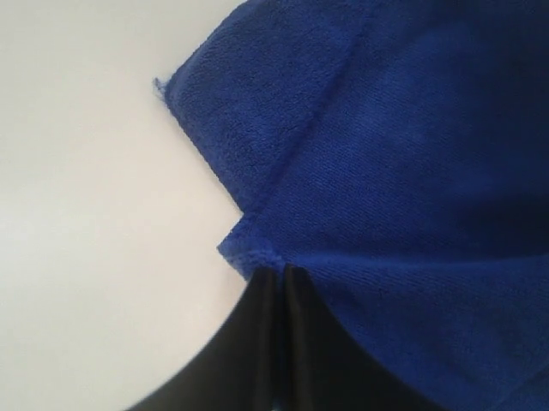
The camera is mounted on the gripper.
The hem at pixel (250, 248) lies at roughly 7.1 inches from the camera.
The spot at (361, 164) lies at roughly 7.0 inches from the camera.
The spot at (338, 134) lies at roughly 7.1 inches from the camera.
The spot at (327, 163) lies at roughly 7.0 inches from the camera.
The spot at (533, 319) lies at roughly 6.0 inches from the camera.
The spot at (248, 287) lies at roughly 4.0 inches from the camera.
